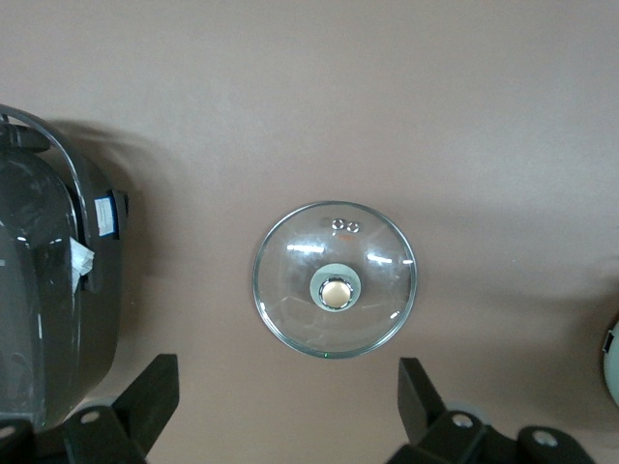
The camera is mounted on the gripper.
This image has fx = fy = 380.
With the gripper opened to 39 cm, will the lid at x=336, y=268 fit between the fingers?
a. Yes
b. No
a
